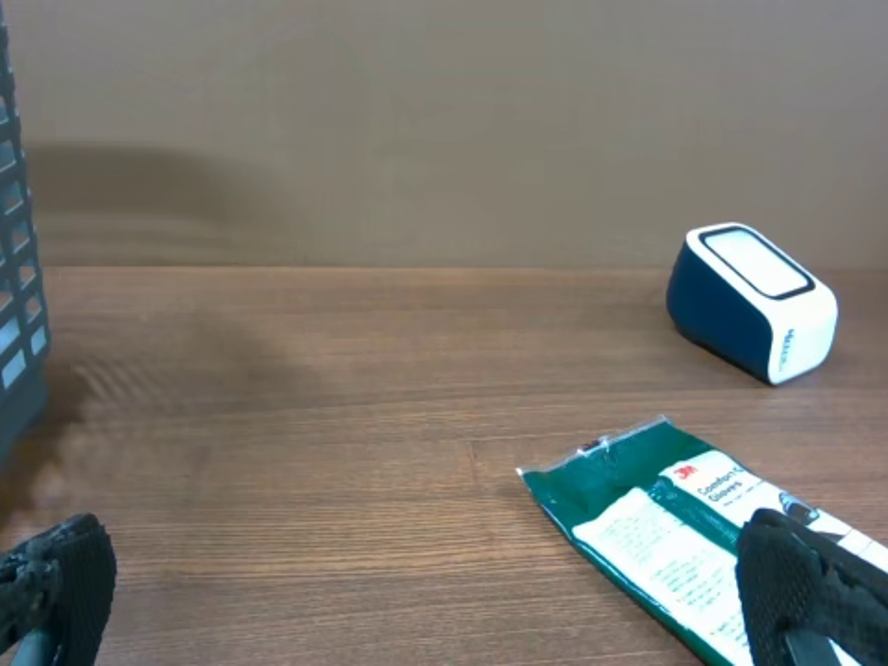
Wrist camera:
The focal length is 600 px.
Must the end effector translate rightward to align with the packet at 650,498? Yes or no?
yes
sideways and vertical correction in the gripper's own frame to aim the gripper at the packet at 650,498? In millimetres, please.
right: 122 and down: 153
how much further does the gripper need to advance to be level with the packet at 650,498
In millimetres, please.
185
